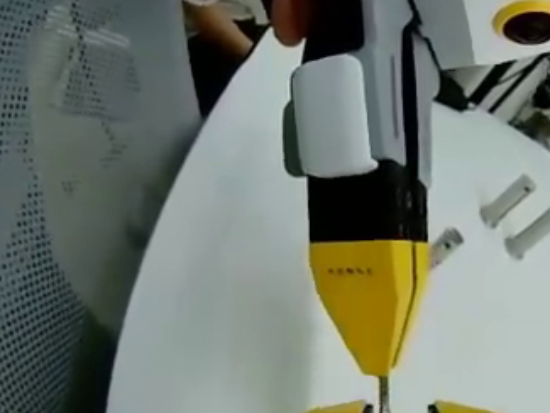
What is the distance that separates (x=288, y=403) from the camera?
171mm

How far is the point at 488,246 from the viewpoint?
295mm

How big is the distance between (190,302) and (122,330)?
1.72 inches

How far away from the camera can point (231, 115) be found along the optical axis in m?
0.307

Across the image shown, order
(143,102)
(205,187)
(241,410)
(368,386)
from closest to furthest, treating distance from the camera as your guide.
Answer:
(241,410), (368,386), (143,102), (205,187)

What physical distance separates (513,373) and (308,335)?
0.553 ft

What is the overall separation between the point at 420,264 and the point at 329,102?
0.066m

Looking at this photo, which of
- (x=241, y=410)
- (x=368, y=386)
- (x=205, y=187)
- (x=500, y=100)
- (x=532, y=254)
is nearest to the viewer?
(x=241, y=410)

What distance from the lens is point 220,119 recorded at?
11.82 inches

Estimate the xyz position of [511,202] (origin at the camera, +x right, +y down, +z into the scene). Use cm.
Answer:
(22.4, -0.9, 29.0)

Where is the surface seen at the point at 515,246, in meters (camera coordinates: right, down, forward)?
(0.234, 0.036, 0.294)

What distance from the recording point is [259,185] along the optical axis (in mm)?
266

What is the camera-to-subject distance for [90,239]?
195 mm

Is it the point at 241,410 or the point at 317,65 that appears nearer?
the point at 317,65

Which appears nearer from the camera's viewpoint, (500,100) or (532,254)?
(532,254)

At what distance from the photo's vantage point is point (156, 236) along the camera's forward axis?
21.6 centimetres

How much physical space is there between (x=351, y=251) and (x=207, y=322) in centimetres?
12.5

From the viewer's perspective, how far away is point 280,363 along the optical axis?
0.608ft

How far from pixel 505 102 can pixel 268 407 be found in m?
2.212

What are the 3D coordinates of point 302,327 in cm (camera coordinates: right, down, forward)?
(1.4, 7.0, 20.2)

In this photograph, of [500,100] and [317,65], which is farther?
[500,100]

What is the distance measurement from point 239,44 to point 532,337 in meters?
0.642

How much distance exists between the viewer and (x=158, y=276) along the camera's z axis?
0.659 ft
